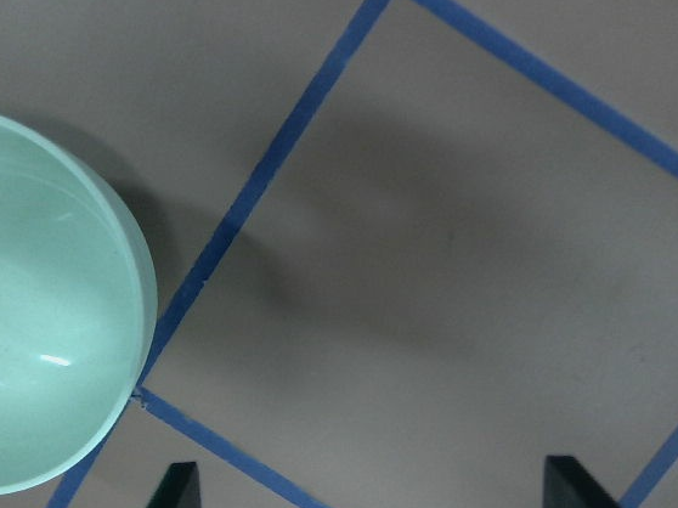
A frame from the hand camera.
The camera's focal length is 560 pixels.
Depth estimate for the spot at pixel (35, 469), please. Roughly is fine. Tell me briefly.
21 cm or so.
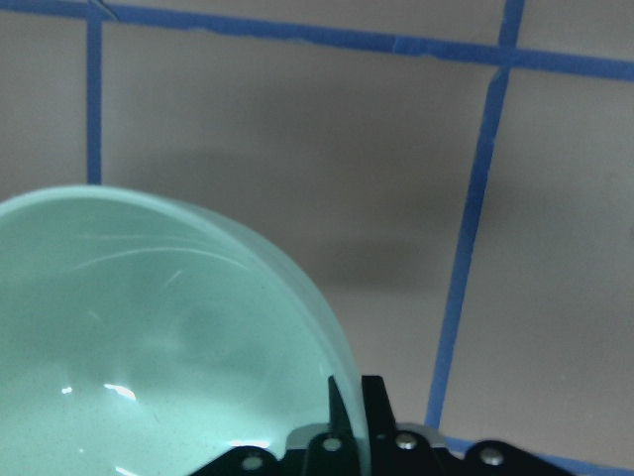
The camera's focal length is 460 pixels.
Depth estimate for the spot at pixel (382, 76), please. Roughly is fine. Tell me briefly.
25 cm or so.
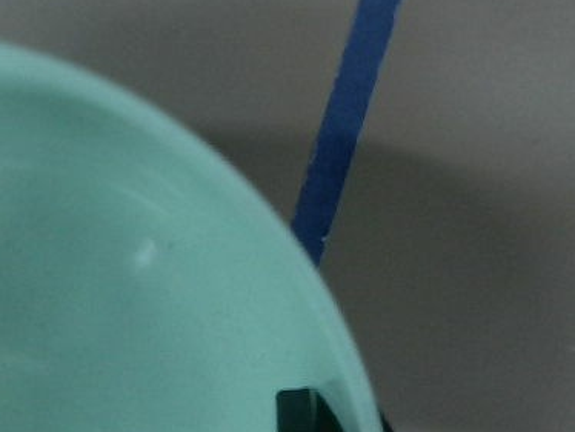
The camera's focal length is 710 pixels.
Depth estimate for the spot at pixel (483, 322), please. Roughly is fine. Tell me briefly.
18 cm or so.
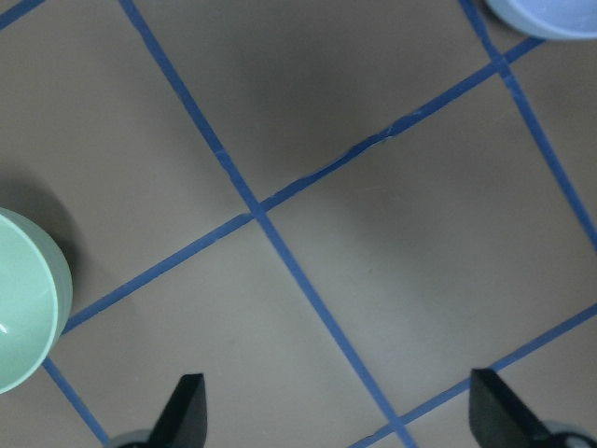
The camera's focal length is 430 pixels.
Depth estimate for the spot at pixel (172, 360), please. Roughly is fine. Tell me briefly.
39 cm or so.
